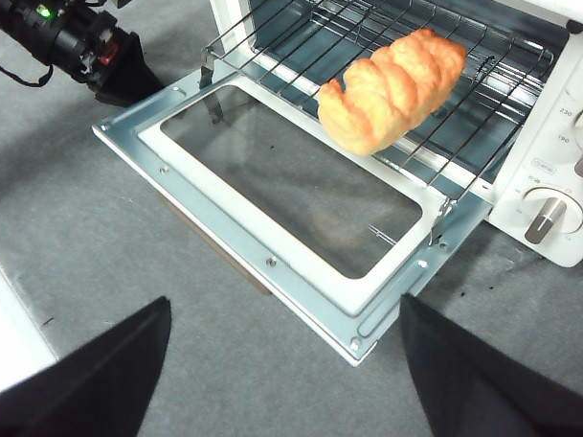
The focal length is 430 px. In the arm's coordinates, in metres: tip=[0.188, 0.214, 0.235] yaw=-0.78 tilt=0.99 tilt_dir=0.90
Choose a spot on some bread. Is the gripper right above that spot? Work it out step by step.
Bread: pixel (396, 86)
Going straight down, the gripper lands at: (331, 427)
Offset right in the image ~ 0.060 m
Offset up in the image ~ 0.180 m
Image right, in the arm's axes = (cos(yaw), sin(yaw)) = (cos(-0.78), sin(-0.78)) = (0.711, -0.703)
Image up, in the arm's axes = (-sin(yaw), cos(yaw)) = (0.703, 0.711)
Move = offset right * image right + offset up * image up = 0.060 * (0.711, -0.703) + 0.180 * (0.703, 0.711) = (0.169, 0.086) m
Goal = tip + move = (0.188, 0.214) + (0.169, 0.086) = (0.357, 0.300) m
Length of the move = sqrt(0.169**2 + 0.086**2) = 0.190 m
Lined up (within 0.02 m)? 0.190 >= 0.02, so no
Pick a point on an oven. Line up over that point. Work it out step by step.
Oven: pixel (341, 231)
Going straight down, the gripper lands at: (331, 427)
Offset right in the image ~ 0.016 m
Offset up in the image ~ 0.150 m
Image right, in the arm's axes = (cos(yaw), sin(yaw)) = (cos(-0.78), sin(-0.78)) = (0.711, -0.703)
Image up, in the arm's axes = (-sin(yaw), cos(yaw)) = (0.703, 0.711)
Move = offset right * image right + offset up * image up = 0.016 * (0.711, -0.703) + 0.150 * (0.703, 0.711) = (0.117, 0.095) m
Goal = tip + move = (0.188, 0.214) + (0.117, 0.095) = (0.305, 0.309) m
Length of the move = sqrt(0.117**2 + 0.095**2) = 0.151 m
Lined up before the move (within 0.02 m)? 0.151 >= 0.02, so no
